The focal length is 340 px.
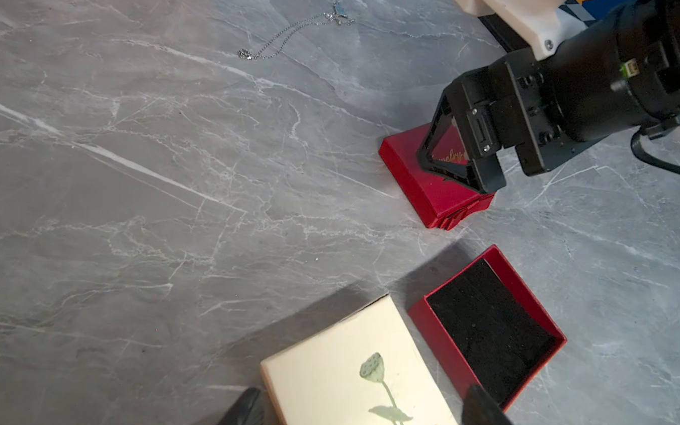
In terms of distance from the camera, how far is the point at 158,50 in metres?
0.33

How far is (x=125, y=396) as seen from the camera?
8.04 inches

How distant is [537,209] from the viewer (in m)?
0.33

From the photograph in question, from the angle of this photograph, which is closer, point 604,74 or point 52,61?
point 604,74

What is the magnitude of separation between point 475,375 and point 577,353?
0.12 metres

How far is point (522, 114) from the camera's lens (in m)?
0.18

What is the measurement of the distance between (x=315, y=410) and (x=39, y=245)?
7.95 inches

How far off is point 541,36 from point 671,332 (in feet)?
0.98

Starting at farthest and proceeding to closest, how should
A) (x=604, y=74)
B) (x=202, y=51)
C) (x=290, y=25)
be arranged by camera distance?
1. (x=290, y=25)
2. (x=202, y=51)
3. (x=604, y=74)

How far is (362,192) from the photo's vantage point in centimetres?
29.9

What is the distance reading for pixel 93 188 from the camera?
0.26m

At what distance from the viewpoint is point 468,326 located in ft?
0.78

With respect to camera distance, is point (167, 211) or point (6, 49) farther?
point (6, 49)

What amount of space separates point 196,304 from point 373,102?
0.24 metres

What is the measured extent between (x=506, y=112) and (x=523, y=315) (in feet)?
0.49

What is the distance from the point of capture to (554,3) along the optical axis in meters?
0.19

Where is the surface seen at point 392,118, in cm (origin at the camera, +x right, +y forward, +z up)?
(5.6, 34.9, 9.1)

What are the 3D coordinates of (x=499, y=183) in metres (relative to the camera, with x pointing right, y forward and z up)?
(0.100, 0.204, 0.017)

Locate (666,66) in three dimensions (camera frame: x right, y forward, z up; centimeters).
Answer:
(14.4, 13.7, 6.0)

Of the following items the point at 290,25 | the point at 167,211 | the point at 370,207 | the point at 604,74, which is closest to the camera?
the point at 604,74

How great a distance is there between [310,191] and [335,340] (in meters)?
0.13

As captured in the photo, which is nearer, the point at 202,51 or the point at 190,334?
the point at 190,334

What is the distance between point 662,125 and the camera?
16.0 cm
